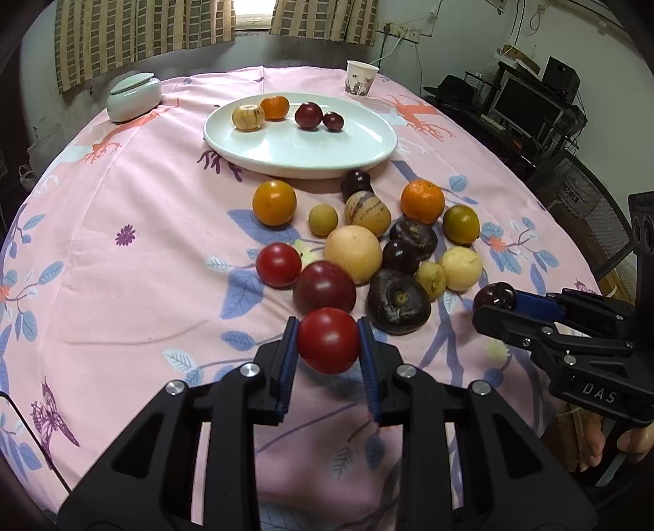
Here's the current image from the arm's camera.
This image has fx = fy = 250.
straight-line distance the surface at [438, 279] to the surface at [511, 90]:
1608 millimeters
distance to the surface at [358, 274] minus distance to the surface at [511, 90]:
-739 millimeters
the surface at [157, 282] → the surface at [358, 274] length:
156 millimeters
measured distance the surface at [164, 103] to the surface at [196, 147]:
305 millimeters
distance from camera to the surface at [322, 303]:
149 millimeters
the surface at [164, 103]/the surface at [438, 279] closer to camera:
The surface at [438, 279]
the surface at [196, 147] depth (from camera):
275 millimeters
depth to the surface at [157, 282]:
163 millimeters
